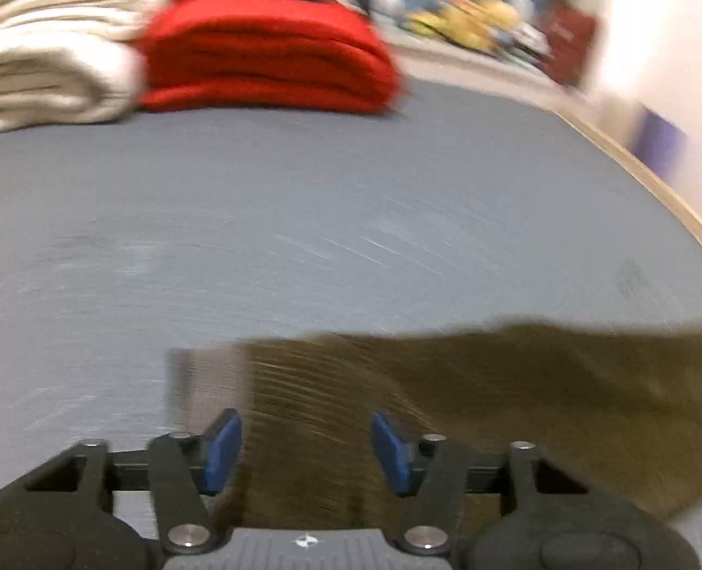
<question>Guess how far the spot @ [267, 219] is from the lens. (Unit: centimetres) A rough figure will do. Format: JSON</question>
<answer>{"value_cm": 49}</answer>
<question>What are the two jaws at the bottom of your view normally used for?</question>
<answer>They are used for gripping and picking up objects.</answer>
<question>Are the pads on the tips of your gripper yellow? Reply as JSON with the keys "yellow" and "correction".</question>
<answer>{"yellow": false, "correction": "The pads on the gripper tips are blue."}</answer>
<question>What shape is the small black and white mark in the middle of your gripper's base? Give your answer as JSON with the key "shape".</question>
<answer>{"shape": "round"}</answer>
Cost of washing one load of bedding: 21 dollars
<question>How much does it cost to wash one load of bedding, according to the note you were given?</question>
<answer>21 dollars</answer>
